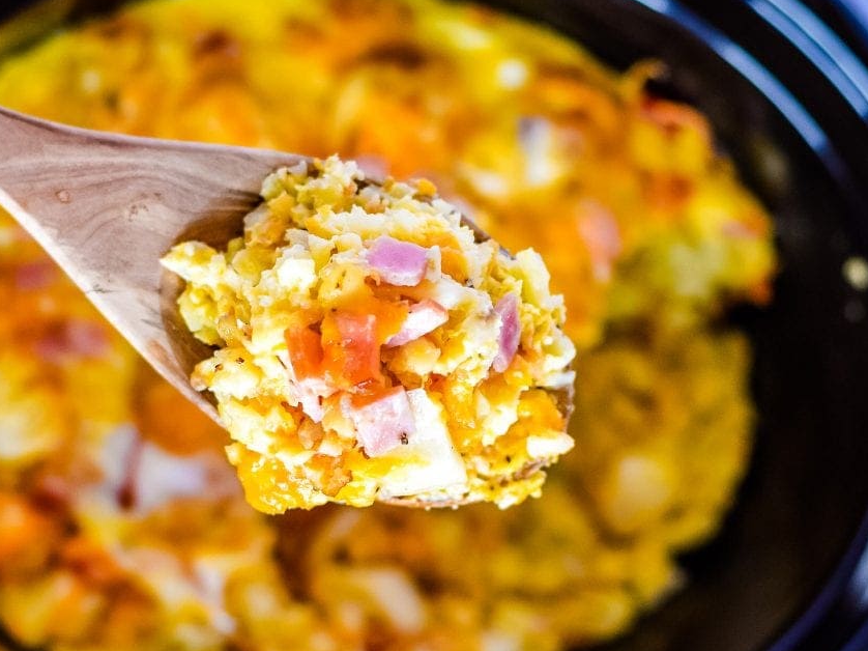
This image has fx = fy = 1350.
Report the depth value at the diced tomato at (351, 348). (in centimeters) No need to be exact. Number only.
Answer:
22
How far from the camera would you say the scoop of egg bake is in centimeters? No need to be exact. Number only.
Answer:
22
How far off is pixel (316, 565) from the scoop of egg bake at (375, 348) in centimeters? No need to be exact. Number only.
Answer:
11
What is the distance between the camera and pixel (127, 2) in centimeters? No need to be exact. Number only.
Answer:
31
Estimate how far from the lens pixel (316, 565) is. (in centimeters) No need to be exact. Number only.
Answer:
31
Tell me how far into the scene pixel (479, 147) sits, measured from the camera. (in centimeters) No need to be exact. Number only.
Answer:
31
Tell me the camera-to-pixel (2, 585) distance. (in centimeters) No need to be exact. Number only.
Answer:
30
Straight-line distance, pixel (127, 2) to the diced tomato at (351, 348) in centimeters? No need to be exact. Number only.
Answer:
13
